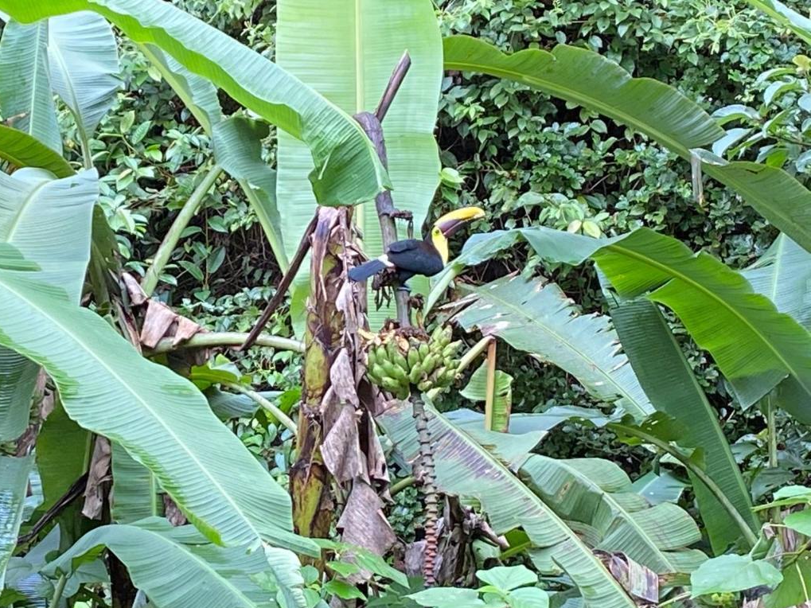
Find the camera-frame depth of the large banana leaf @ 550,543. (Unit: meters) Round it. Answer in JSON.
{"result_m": 4.9}
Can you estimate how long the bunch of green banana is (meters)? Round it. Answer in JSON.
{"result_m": 0.3}
